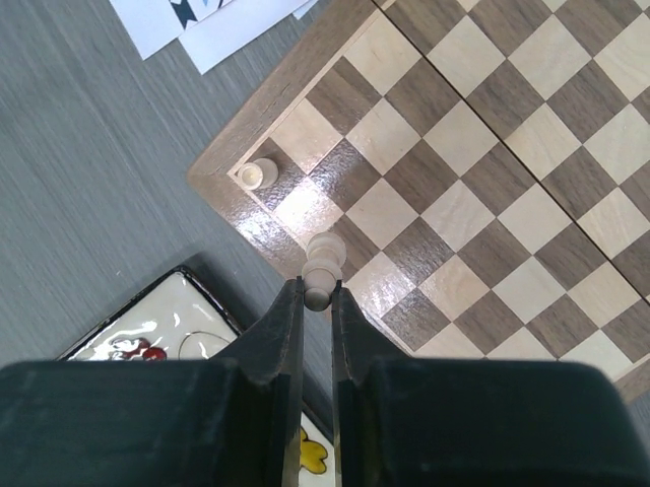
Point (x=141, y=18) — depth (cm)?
23.9
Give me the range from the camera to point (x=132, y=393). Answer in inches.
1.3
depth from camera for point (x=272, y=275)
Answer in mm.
269
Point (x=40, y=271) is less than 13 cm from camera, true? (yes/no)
No.
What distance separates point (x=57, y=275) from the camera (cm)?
28.4
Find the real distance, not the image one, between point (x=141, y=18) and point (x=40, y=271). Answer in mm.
189
